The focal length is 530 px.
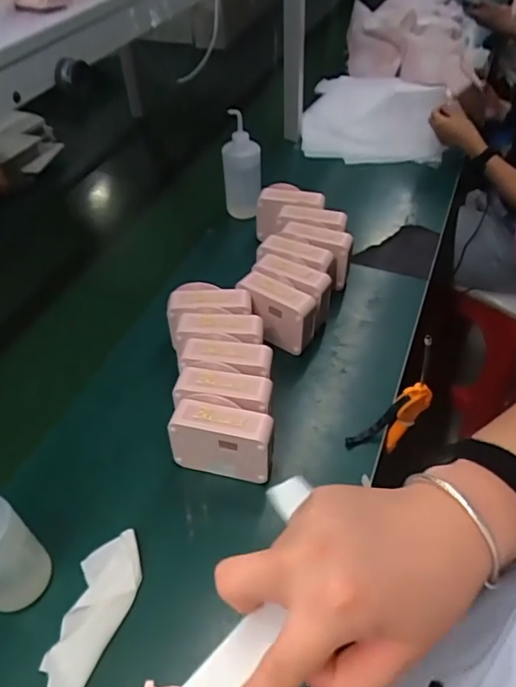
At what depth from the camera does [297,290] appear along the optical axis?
2.632 ft

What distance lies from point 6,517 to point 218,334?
341 mm

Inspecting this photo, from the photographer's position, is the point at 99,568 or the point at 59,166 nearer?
the point at 99,568

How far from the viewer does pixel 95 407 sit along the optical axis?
769 millimetres

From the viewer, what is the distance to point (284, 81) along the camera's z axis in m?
1.24

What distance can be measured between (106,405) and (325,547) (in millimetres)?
572

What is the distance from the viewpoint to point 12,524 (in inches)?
21.28

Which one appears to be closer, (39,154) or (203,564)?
(203,564)

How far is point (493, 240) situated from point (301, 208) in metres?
0.52

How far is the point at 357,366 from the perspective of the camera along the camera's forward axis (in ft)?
2.65

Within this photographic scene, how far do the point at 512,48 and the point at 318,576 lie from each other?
1.90 m

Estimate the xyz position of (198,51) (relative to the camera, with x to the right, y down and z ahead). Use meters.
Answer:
(-0.188, -0.926, 1.679)

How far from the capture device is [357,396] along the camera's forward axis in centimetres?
76.9

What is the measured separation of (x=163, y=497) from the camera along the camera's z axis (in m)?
0.66

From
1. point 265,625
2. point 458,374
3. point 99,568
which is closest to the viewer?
point 265,625

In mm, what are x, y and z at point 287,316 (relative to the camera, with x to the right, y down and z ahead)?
(43, -41, 794)

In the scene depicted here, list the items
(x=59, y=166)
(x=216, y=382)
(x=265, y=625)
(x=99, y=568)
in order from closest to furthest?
(x=265, y=625) < (x=99, y=568) < (x=216, y=382) < (x=59, y=166)

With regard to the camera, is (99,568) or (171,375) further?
(171,375)

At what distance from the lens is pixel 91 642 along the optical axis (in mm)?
557

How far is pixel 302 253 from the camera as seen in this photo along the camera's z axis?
85.8 centimetres

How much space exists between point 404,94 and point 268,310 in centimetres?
85.1

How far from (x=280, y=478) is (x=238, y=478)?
0.182ft

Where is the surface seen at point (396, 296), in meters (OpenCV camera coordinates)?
(0.245, -0.083, 0.933)
